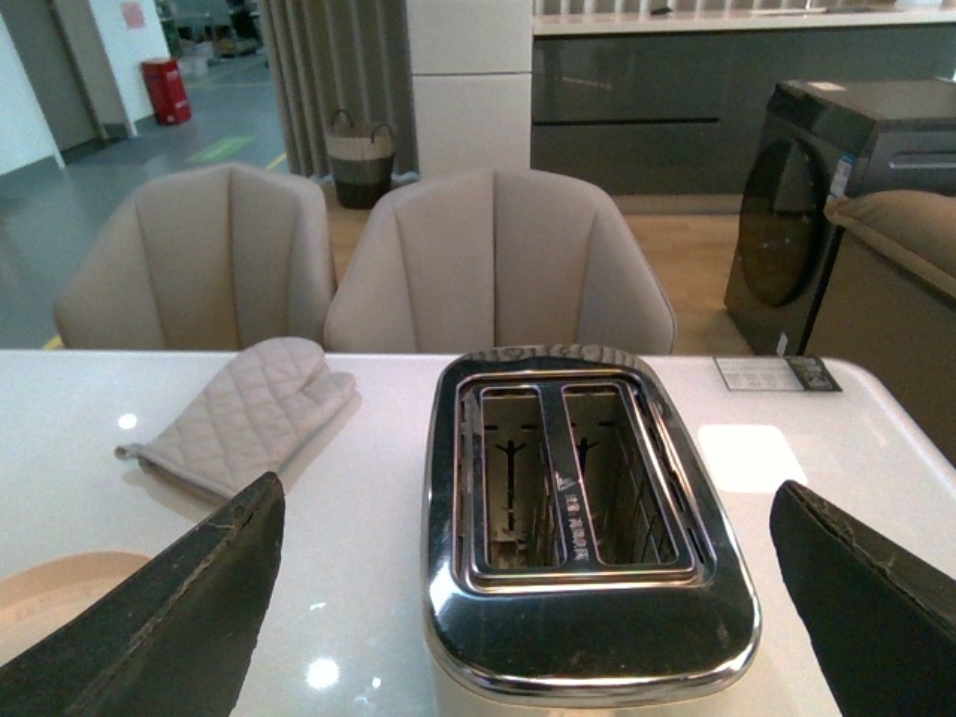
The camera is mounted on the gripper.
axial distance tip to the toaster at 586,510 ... 5.8 in
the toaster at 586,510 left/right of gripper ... right
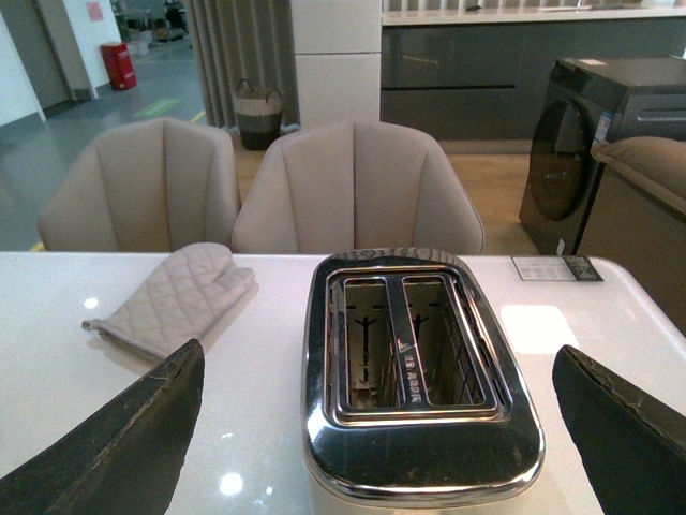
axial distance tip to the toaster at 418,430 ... 3.7 in
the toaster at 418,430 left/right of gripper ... right
